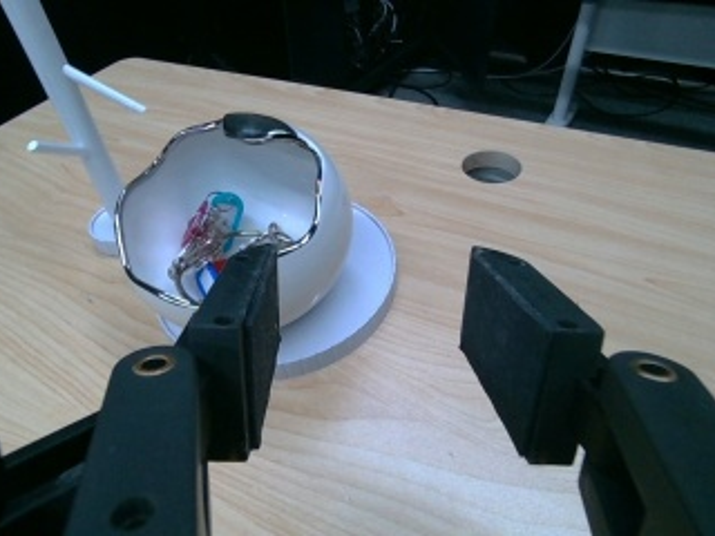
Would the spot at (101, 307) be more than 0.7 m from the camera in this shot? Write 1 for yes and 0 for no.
0
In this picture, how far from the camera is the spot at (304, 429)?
0.265 m
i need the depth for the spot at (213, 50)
1.512 m
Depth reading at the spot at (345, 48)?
1.578 m
